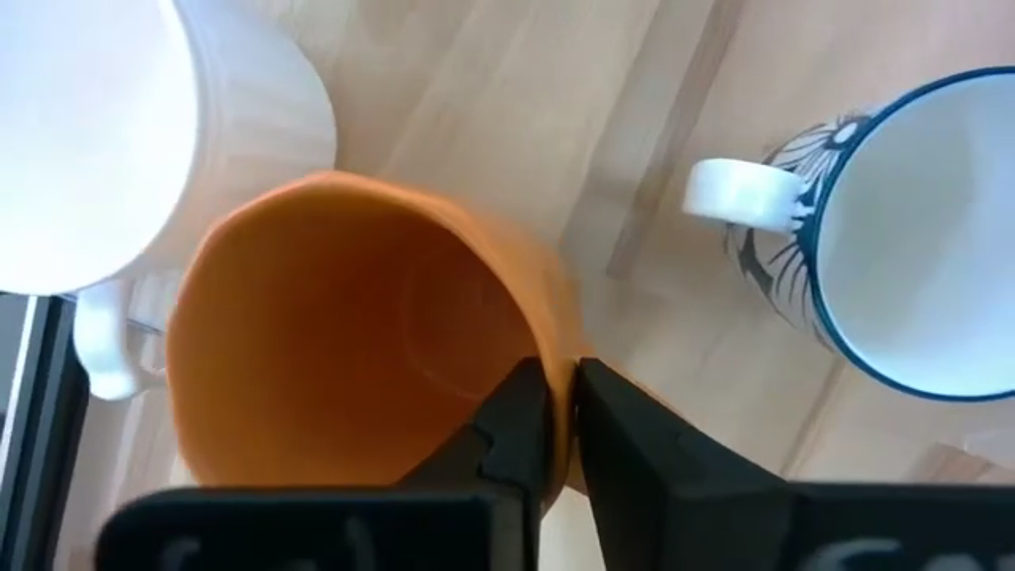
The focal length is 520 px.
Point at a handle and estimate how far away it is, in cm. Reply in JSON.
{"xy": [741, 192], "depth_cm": 13.9}
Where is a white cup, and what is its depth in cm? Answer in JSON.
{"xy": [167, 116], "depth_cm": 10.7}
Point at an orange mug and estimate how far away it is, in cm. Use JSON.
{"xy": [371, 298], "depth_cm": 16.5}
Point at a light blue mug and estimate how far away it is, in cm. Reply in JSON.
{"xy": [868, 216], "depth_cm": 13.2}
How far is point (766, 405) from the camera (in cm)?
24.8
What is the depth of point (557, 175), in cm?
19.1
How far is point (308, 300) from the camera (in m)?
0.141
